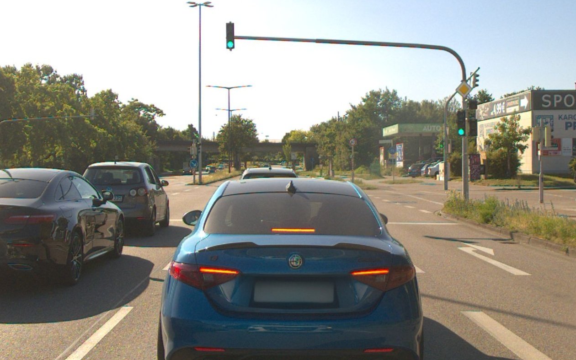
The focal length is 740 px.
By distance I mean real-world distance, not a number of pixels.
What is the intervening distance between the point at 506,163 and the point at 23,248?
49750 millimetres

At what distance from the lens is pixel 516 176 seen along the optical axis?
54.4m

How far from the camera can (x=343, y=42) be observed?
24.6 metres

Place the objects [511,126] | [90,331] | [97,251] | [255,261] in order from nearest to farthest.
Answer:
[255,261] → [90,331] → [97,251] → [511,126]

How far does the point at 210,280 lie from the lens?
454 centimetres

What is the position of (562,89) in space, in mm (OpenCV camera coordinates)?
(20654, -6478, 55391)

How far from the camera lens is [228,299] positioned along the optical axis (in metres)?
4.64

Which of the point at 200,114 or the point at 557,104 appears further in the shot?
the point at 200,114

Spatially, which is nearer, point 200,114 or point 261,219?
point 261,219

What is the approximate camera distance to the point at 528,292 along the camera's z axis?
30.6 ft

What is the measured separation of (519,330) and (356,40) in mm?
18516

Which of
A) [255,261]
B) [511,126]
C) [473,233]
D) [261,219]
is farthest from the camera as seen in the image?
[511,126]

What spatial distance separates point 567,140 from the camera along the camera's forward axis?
55.5 metres

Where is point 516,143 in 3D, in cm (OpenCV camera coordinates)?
(1659, -254, 5339)

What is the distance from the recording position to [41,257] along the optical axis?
862 centimetres

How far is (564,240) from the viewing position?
14.5 metres

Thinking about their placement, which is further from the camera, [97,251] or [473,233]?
[473,233]

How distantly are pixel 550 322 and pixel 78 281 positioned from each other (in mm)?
5716

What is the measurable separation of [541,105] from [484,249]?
4389 cm

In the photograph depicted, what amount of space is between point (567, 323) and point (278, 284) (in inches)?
168

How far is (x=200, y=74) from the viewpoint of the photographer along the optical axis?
6143cm

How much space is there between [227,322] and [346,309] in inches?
29.1

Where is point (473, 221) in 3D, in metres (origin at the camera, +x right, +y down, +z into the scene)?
(5.18, 1.11, 20.62)
